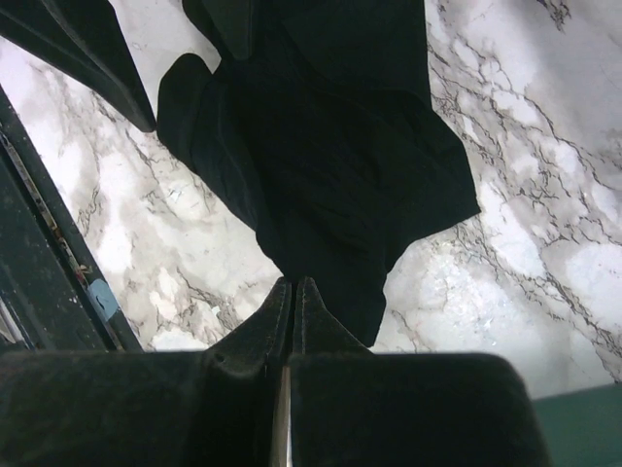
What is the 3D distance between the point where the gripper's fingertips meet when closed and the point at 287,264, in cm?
12.2

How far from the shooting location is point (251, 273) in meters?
0.29

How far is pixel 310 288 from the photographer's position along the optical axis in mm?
128

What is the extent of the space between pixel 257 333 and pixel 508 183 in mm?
232

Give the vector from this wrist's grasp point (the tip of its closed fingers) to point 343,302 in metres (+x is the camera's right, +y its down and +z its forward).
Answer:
(0.027, 0.027, 0.119)

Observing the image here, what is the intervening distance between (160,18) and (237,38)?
114 millimetres

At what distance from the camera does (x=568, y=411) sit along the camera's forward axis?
26.5 centimetres

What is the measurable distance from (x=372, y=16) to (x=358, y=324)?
206 millimetres

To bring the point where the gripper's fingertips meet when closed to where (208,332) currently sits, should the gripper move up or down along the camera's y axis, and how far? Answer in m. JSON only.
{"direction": "down", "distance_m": 0.056}

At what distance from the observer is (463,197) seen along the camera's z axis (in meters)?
0.26

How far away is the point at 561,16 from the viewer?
24.5 cm

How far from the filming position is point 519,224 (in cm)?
26.2

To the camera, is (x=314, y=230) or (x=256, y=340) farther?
(x=314, y=230)

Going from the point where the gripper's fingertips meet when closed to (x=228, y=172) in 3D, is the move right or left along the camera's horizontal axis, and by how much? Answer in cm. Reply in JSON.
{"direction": "left", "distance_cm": 5.2}

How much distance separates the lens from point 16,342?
1.040 feet

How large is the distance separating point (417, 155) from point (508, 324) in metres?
0.14

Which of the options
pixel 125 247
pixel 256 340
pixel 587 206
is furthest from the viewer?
pixel 125 247

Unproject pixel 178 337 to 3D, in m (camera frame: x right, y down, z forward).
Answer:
(-0.108, 0.081, 0.303)

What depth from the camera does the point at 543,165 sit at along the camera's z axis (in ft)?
0.84

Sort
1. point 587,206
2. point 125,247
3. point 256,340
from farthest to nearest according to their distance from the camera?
point 125,247 → point 587,206 → point 256,340

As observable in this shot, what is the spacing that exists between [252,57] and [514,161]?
0.633 feet

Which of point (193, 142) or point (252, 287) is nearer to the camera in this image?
point (193, 142)

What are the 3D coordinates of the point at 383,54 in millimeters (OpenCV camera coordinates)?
(46, -119, 251)

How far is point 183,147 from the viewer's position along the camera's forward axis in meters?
0.27

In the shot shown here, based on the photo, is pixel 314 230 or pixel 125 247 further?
pixel 125 247

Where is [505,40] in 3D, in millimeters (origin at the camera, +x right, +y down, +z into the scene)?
(128, -129, 250)

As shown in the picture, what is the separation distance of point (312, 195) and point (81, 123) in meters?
0.19
